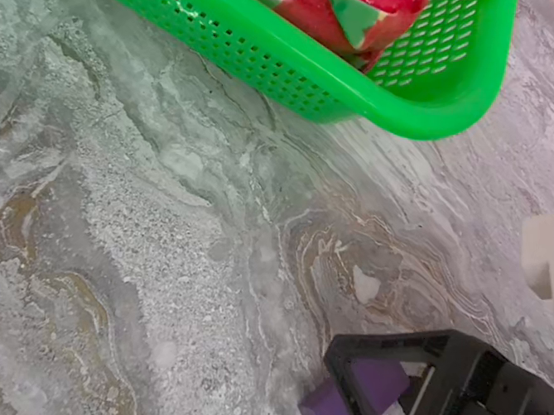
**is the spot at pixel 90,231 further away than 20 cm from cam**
yes

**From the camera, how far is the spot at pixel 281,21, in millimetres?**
roughly 226 mm

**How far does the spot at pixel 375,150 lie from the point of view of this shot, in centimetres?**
roughly 36.2 cm

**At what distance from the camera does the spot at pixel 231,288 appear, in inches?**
roughly 11.8 in

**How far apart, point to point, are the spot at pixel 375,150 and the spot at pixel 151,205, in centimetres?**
roughly 15.2 cm

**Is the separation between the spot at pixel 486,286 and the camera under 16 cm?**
no

